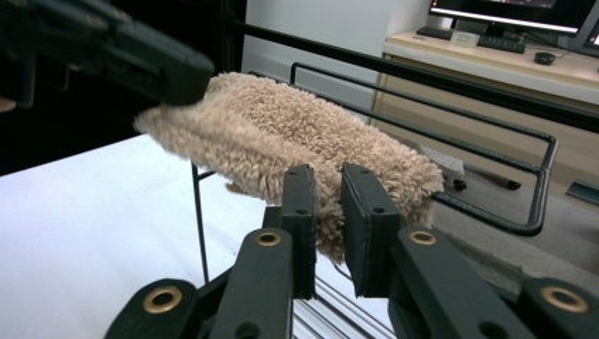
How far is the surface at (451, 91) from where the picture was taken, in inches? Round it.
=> About 36 inches.
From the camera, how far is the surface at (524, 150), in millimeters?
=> Maybe 1133 millimeters.
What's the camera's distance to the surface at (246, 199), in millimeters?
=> Somewhere near 511 millimeters.
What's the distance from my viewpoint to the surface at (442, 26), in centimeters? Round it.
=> 153 centimeters, roughly.
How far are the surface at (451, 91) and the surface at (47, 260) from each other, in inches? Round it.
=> Looks like 39 inches.
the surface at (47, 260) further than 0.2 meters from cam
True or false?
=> True
